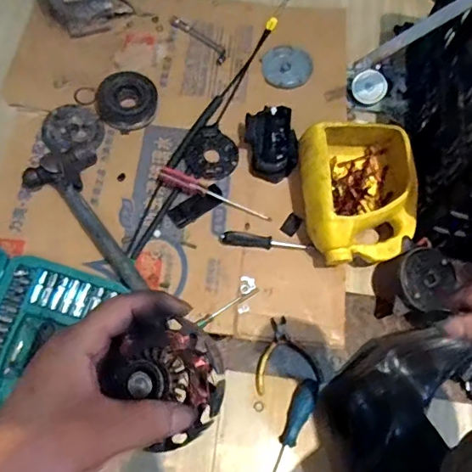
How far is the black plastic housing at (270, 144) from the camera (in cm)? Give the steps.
Edge pixels: (271, 107), (272, 183)
Real size across the line of sight ≈ 13.1 cm
Apparent size = sqrt((272 - 271)^2 + (183 - 107)^2) = 76 px
Focal length ≈ 500 px
Depth = focal length * real size / apparent size = 500 * 13.1 / 76 = 86.2 cm
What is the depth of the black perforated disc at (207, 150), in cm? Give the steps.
Edge pixels: (215, 123), (216, 180)
Real size across the line of sight ≈ 10.0 cm
Apparent size = sqrt((216 - 215)^2 + (180 - 123)^2) = 57 px
Depth = focal length * real size / apparent size = 500 * 10.0 / 57 = 87.7 cm
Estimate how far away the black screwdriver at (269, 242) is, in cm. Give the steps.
Edge pixels: (219, 236), (311, 248)
Real size across the line of sight ≈ 15.1 cm
Apparent size = sqrt((311 - 219)^2 + (248 - 236)^2) = 93 px
Depth = focal length * real size / apparent size = 500 * 15.1 / 93 = 81.2 cm
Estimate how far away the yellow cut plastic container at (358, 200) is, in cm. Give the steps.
Edge pixels: (349, 122), (349, 262)
Real size across the line of sight ≈ 22.5 cm
Apparent size = 262 - 122 = 140 px
Depth = focal length * real size / apparent size = 500 * 22.5 / 140 = 80.4 cm
